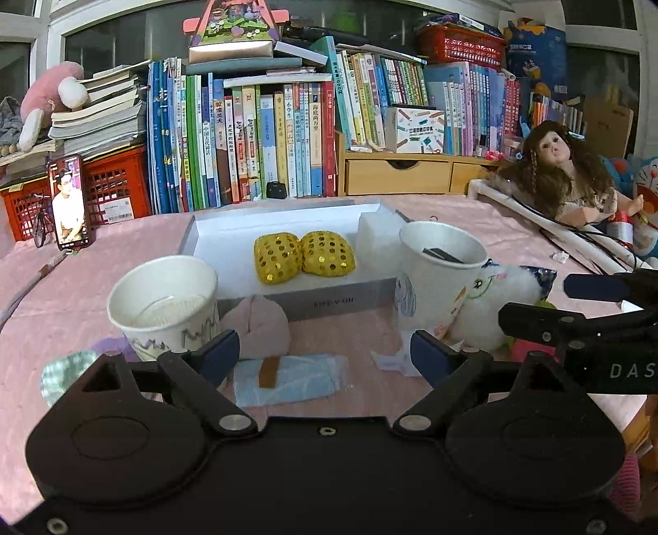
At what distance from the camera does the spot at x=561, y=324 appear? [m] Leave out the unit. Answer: 0.101
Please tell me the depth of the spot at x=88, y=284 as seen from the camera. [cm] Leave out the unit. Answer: 30.6
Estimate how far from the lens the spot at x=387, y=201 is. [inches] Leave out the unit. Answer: 22.3
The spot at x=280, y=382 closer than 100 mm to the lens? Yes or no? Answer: no
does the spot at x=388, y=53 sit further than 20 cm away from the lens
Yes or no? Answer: yes
